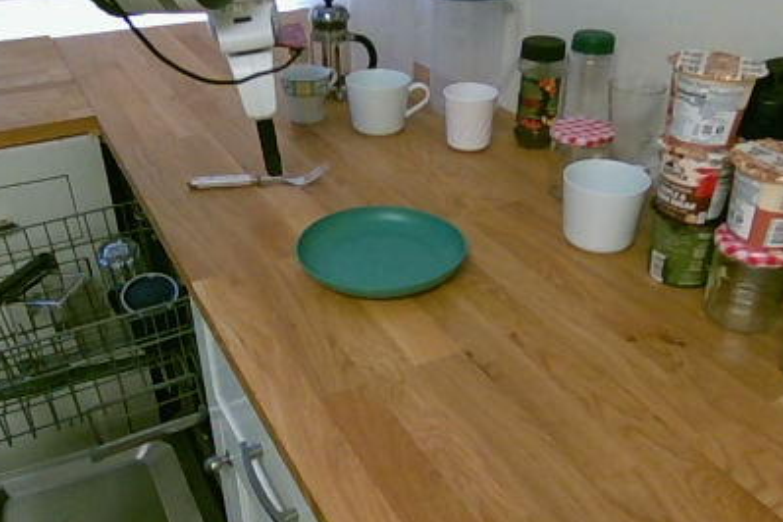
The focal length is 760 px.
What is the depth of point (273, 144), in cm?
96.7
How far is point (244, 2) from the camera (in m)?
0.879
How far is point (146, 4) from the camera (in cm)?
82.0
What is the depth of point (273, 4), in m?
0.907
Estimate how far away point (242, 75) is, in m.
0.873
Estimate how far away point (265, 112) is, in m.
0.897
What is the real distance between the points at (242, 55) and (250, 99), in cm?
4.9
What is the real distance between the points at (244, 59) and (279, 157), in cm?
14.7
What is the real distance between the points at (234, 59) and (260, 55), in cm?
3.0
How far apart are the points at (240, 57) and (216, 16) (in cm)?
6.3
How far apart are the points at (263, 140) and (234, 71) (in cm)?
11.0
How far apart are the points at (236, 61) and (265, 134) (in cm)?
10.9
